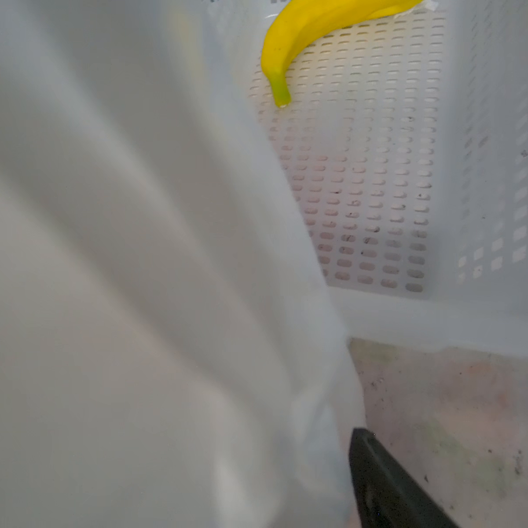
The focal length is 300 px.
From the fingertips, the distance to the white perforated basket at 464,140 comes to 10 inches.
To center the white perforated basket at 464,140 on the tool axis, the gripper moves 7 inches right and 3 inches up.
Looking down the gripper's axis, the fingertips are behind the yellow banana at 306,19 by 11 inches.
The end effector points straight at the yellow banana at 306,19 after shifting 2 inches right and 6 inches up.
